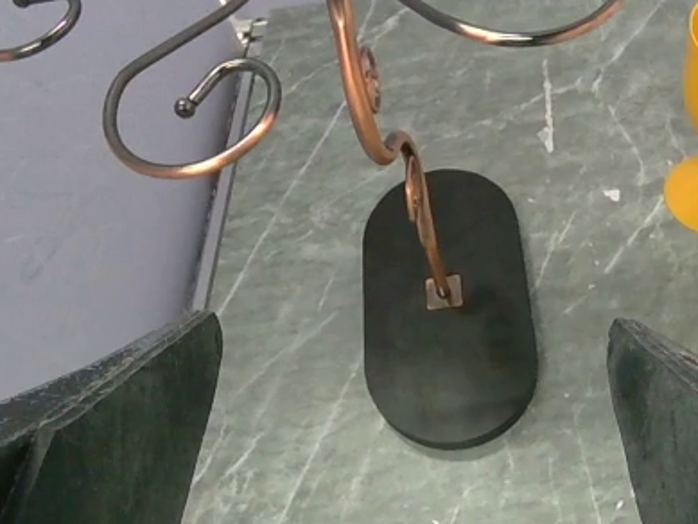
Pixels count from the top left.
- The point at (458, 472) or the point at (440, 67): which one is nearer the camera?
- the point at (458, 472)
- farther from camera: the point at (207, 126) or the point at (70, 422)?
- the point at (207, 126)
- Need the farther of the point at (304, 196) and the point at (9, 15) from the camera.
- the point at (304, 196)
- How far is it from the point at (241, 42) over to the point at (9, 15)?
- roughly 34.7 cm
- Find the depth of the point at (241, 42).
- roughly 75.7 cm
